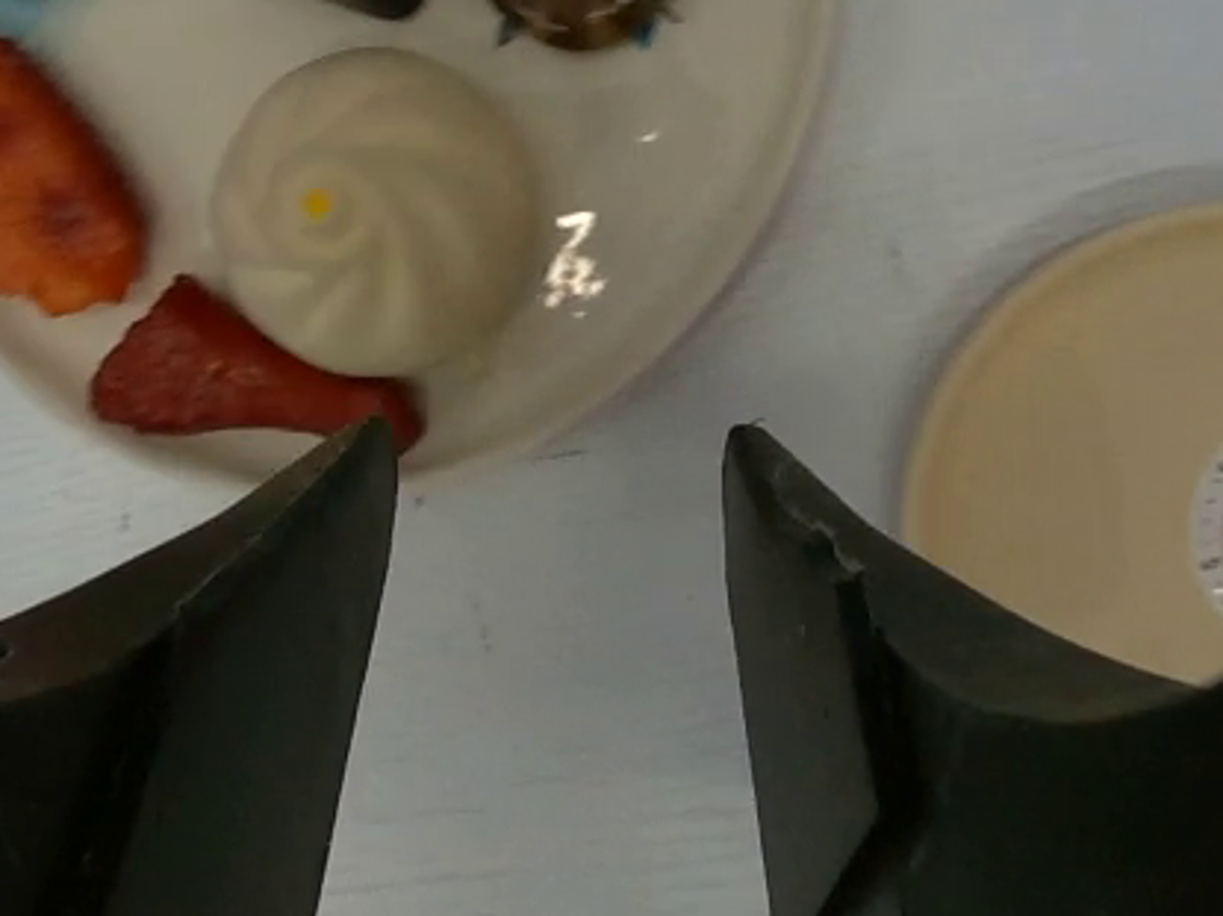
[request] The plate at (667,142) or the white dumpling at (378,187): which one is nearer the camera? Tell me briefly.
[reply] The white dumpling is in front.
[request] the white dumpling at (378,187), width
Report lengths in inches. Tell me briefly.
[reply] About 2.3 inches, judging by the image.
